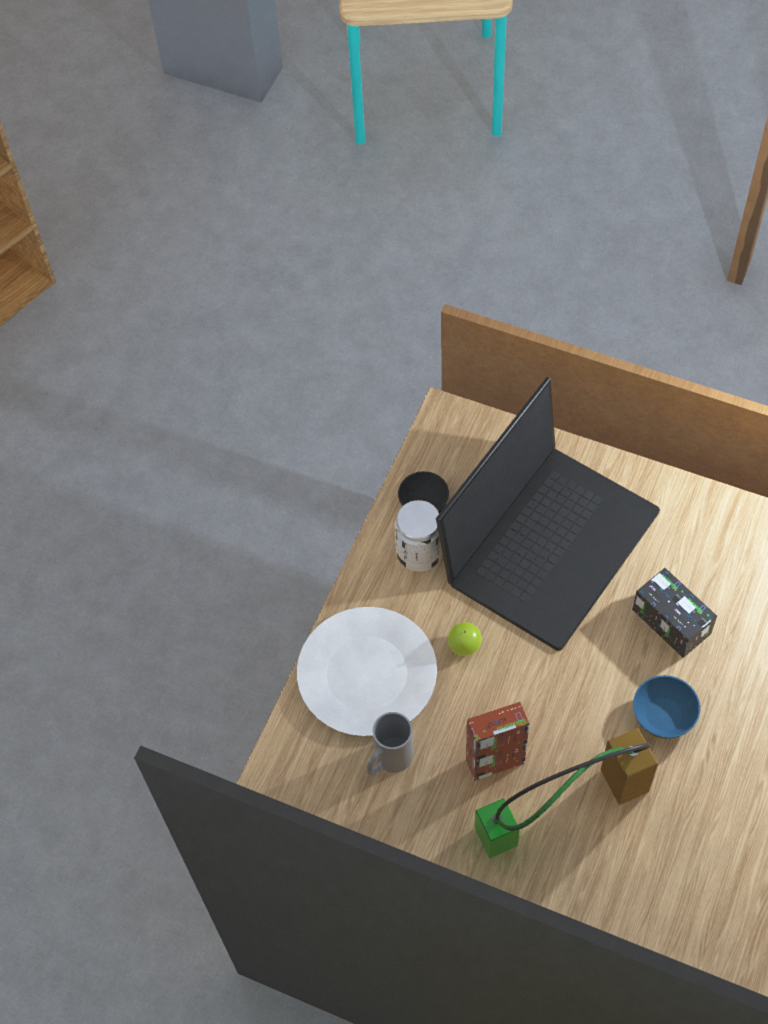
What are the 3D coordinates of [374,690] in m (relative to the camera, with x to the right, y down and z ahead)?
(-0.017, 0.315, 2.786)

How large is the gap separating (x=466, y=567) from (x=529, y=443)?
25.5 centimetres

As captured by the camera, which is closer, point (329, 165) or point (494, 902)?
point (494, 902)

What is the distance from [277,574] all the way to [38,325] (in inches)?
38.88

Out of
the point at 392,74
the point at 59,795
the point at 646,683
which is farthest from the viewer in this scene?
the point at 392,74

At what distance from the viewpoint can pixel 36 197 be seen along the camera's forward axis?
433.6 cm

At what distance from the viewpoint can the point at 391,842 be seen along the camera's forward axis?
265.3cm

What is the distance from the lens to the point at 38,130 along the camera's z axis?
4458mm

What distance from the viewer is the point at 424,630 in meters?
2.845

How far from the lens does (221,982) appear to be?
10.712 ft

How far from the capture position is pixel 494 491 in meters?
2.848

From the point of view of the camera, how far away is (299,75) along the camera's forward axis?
452.8 cm

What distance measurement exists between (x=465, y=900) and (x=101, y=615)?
5.833 feet

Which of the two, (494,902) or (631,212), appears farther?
(631,212)

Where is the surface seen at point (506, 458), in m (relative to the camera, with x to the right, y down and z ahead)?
(0.219, -0.096, 2.827)

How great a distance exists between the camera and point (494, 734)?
8.355 ft

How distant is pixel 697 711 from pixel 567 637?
0.263 m
